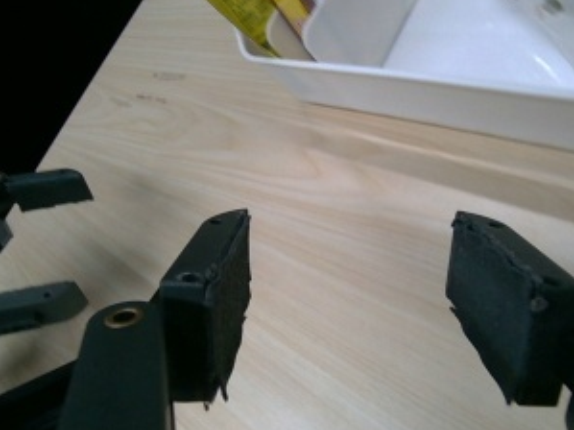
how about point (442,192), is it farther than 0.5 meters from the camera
No
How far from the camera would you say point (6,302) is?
20 centimeters or so.
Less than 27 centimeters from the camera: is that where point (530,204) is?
Yes
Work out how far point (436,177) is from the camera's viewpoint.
Looks like 19 centimeters.
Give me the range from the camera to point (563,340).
7 centimeters or so.
